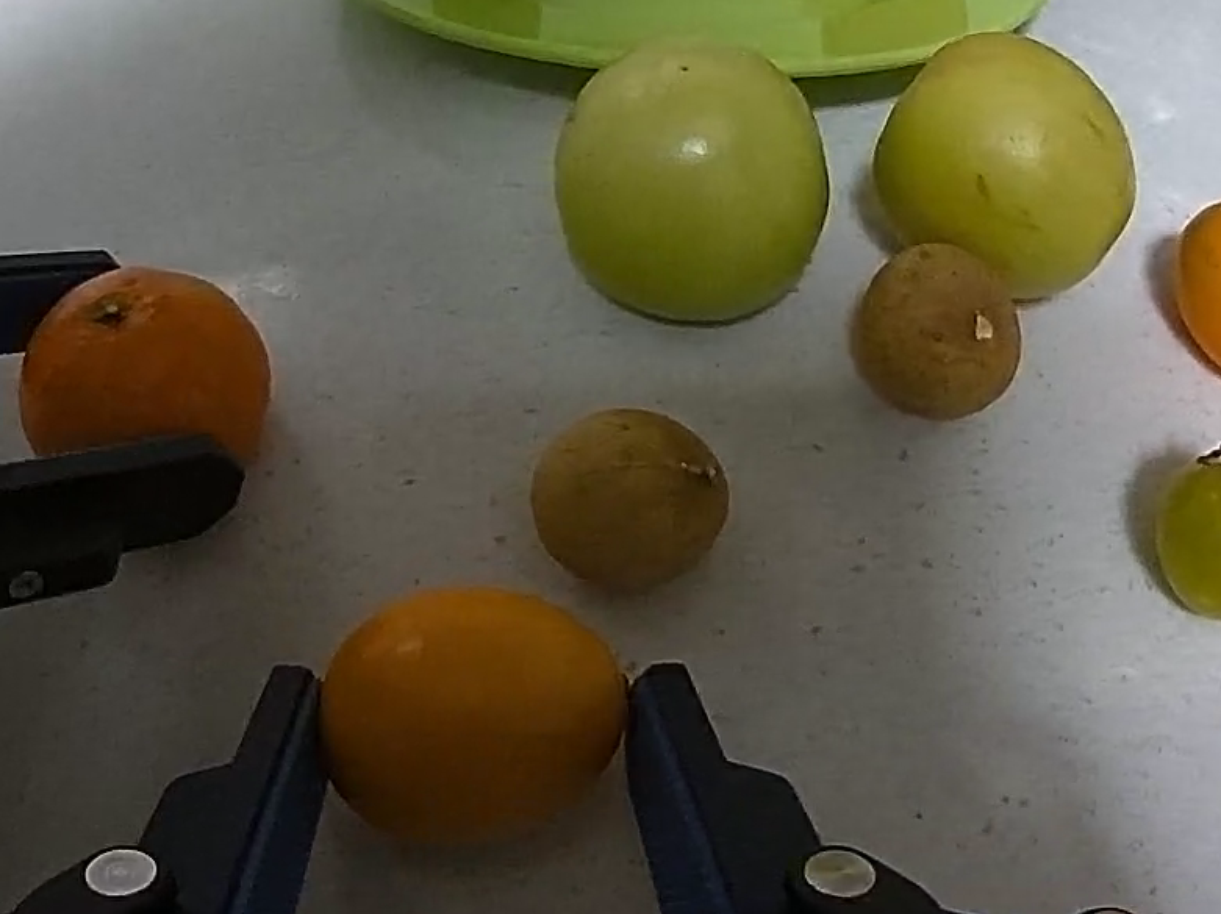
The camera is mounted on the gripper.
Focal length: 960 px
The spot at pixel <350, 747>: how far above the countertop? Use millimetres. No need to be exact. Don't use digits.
Twenty-five millimetres.

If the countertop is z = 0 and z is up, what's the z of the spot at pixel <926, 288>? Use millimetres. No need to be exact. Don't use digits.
Twenty-four millimetres.

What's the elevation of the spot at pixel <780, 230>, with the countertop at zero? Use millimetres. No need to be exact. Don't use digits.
Twenty-five millimetres.

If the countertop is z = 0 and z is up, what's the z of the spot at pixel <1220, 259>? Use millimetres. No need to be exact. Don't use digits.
Twenty-two millimetres.

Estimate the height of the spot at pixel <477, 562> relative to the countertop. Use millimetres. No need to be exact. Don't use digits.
Zero millimetres.

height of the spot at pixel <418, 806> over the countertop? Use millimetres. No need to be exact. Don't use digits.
Twenty-one millimetres.

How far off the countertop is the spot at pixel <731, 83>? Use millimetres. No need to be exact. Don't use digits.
Forty-two millimetres.

